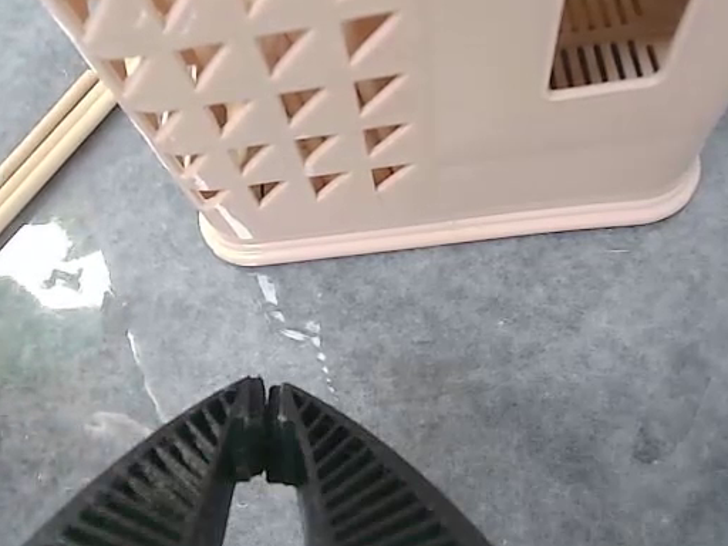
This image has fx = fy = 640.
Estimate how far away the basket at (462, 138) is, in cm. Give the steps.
Actual span ≈ 13.0 cm
Edges: (124, 109), (724, 109)
Span in the image = 724 − 124 = 600 px
Distance from the camera = focal length × actual span ÷ span in the image = 640 × 13.0 ÷ 600 = 13.9 cm
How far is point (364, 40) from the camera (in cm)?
12.0
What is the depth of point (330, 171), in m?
0.16
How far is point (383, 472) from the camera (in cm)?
10.2
